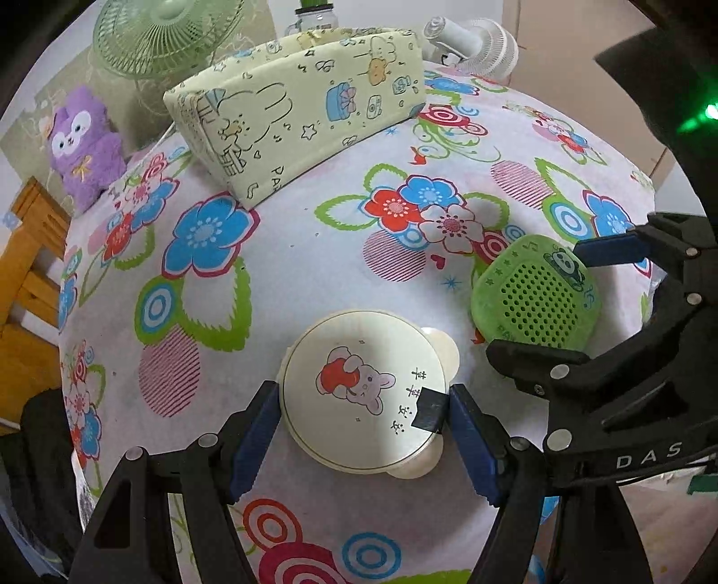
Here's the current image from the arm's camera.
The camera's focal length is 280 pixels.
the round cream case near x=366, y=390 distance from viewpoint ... 4 inches
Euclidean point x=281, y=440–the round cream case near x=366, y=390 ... 2 inches
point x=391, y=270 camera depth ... 6 inches
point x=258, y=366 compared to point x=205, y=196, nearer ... point x=258, y=366
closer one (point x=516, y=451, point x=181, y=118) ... point x=516, y=451
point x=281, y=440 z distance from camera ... 5 inches
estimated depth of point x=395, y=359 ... 5 inches
